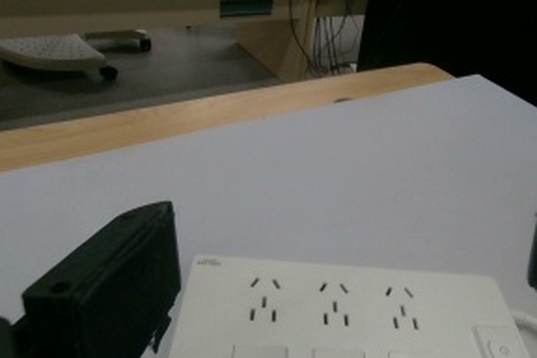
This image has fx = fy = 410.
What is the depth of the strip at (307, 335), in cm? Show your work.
Physical size ≈ 21.0 cm
Opposite edges: (176, 329), (524, 345)
Size in pixels = √((524 - 176)² + (345 - 329)²) = 348 px
Distance = focal length × physical size / size in pixels = 410 × 21.0 / 348 = 24.7 cm
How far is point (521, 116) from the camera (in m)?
0.561
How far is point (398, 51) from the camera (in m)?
1.443
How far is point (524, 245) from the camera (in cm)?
35.8
